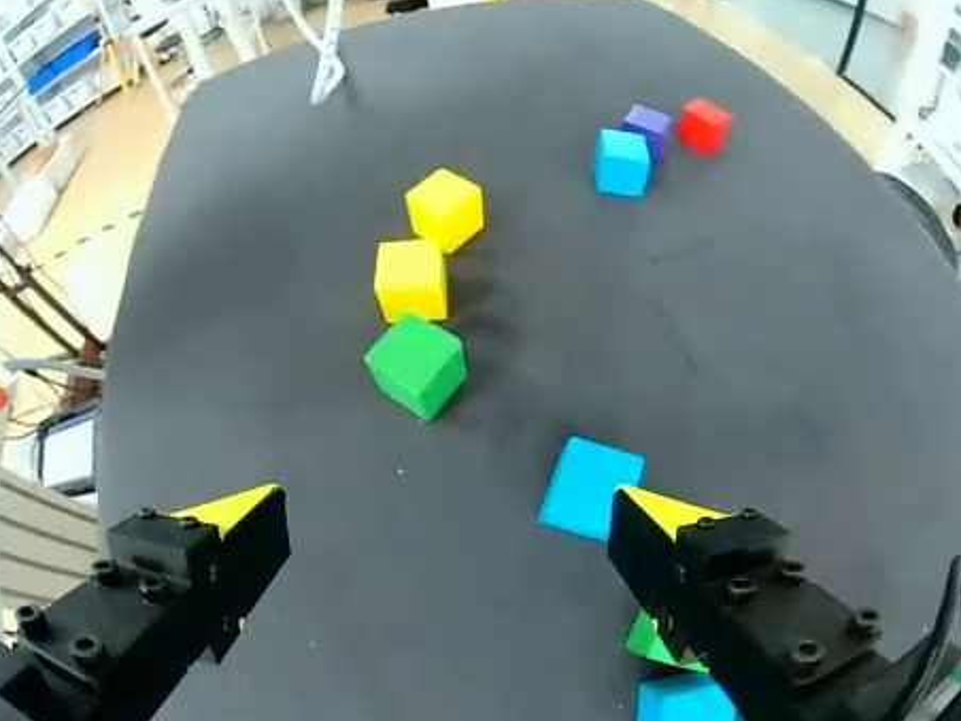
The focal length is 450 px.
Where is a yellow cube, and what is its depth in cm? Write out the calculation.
Position in the image: (443, 200)
Opposite edges: (424, 181), (469, 237)
Span in the image = sqrt((469 - 424)^2 + (237 - 181)^2) = 72 px
Real span: about 4.0 cm
Distance = focal length * real span / span in the image = 450 * 4.0 / 72 = 25.0 cm
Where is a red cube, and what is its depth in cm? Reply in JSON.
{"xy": [702, 128], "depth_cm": 27.4}
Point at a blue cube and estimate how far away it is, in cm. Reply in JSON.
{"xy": [589, 468], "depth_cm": 15.1}
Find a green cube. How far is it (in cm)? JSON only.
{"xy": [415, 362], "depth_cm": 18.0}
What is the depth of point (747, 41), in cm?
214.8
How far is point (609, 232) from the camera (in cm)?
25.0
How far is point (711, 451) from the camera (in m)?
0.177
